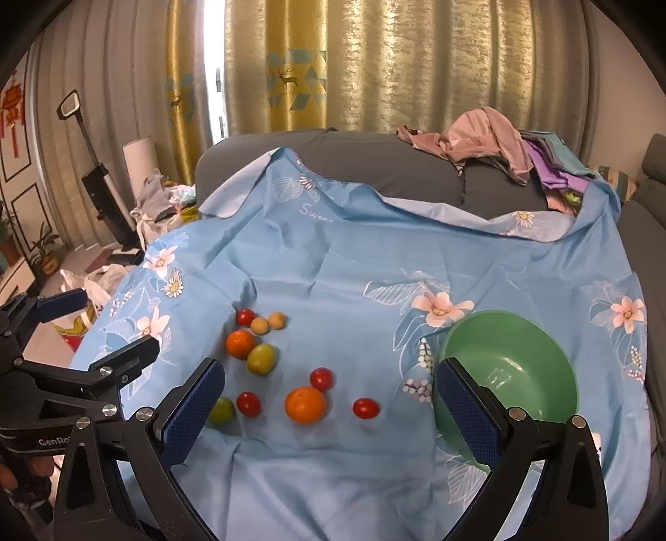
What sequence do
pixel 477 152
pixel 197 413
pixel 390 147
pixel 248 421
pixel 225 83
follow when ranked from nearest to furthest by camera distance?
pixel 197 413
pixel 248 421
pixel 477 152
pixel 390 147
pixel 225 83

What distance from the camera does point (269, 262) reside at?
0.474m

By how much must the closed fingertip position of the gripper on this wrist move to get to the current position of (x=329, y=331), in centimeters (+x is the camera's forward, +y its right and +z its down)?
(24.6, -0.5, 3.1)

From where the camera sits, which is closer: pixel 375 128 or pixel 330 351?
pixel 330 351

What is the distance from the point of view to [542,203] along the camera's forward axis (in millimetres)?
516

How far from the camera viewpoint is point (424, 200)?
597mm

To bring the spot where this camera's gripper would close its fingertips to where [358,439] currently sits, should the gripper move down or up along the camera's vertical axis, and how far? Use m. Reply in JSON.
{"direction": "down", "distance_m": 0.137}

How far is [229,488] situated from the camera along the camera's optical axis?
18.6 centimetres

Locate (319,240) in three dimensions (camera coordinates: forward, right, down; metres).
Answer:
(0.525, -0.025, -0.093)

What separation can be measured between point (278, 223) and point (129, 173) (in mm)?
945

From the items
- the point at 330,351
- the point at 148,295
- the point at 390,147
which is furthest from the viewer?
the point at 390,147

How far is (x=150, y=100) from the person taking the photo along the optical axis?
767 millimetres

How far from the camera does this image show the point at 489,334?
11.92 inches

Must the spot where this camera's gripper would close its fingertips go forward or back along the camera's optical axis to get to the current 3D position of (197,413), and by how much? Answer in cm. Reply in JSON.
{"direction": "back", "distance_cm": 5.1}

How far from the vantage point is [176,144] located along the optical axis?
945 mm

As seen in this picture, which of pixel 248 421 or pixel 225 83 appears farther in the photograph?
pixel 225 83

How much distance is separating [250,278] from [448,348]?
1.050ft

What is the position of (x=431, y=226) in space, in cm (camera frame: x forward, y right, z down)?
(60.5, 25.3, -15.0)

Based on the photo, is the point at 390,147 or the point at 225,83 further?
the point at 225,83

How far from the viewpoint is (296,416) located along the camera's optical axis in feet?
0.818

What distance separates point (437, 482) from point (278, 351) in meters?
0.268

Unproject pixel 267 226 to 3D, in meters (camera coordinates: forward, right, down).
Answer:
(0.582, -0.153, -0.139)

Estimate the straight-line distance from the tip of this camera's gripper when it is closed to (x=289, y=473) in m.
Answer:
0.165

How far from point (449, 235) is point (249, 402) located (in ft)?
1.842

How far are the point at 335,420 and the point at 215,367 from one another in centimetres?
22.0

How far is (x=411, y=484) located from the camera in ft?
0.622

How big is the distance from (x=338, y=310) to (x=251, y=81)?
102.3 cm
